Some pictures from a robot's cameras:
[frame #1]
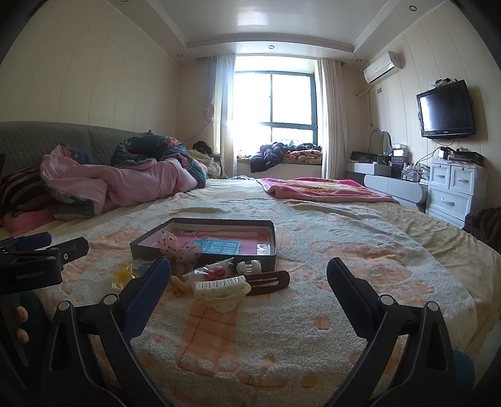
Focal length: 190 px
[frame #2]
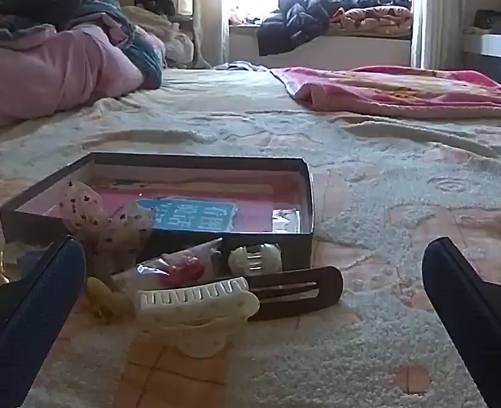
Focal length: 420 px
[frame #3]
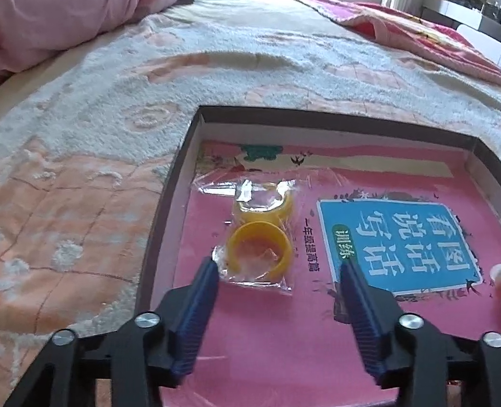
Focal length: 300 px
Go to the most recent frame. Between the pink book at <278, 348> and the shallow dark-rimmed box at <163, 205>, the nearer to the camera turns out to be the pink book.
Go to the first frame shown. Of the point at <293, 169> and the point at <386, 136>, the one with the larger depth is the point at <293, 169>.
